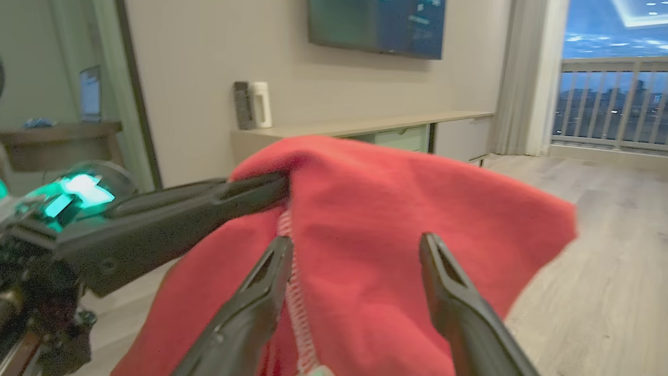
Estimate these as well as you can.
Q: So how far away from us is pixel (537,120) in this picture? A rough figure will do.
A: 327 centimetres
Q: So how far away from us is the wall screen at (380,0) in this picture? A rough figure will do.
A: 183 centimetres
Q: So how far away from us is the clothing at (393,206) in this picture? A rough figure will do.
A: 15 centimetres
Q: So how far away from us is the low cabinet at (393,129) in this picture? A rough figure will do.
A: 166 centimetres
